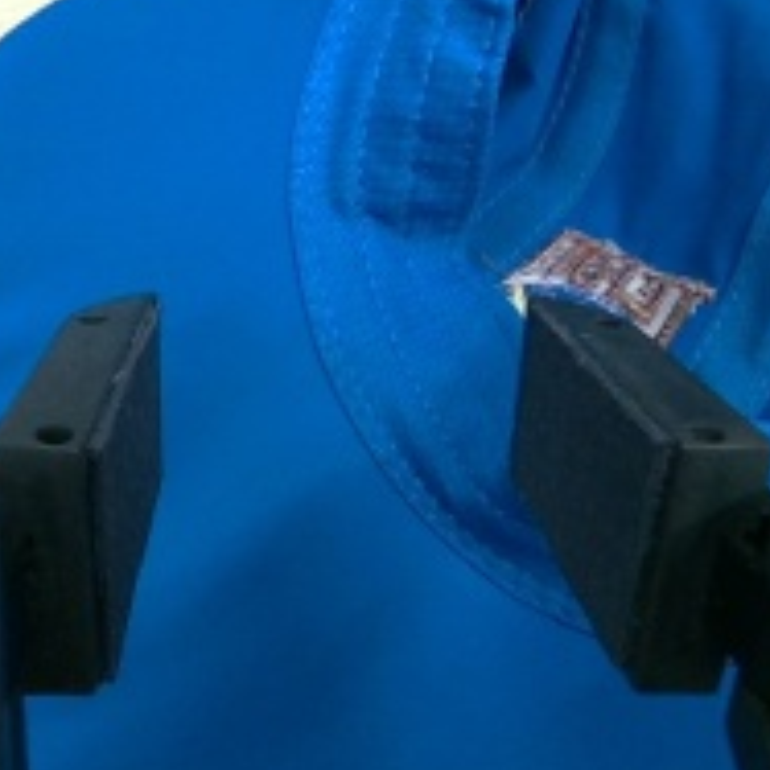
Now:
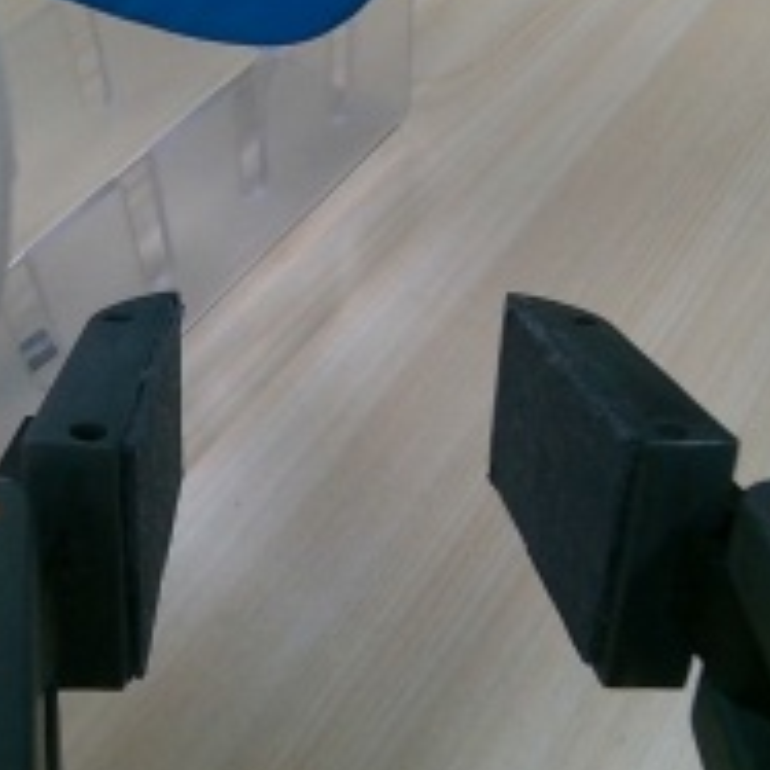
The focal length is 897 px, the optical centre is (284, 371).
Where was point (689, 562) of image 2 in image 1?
on the gripper
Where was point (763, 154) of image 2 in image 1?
out of view
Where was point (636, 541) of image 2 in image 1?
on the gripper
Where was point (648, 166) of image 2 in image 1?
out of view
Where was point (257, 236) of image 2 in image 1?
out of view
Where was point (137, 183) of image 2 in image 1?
out of view
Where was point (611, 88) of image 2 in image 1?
out of view
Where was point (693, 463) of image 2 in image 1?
on the gripper
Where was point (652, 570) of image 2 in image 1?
on the gripper
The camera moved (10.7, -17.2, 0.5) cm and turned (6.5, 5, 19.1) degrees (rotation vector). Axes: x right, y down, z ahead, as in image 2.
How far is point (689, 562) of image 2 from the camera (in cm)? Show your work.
In image 1: it moves with the camera, so can't triangulate
Estimated depth ≈ 8.1 cm
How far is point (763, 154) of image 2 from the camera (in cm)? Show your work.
In image 1: out of view, so can't triangulate
Estimated depth ≈ 28.6 cm
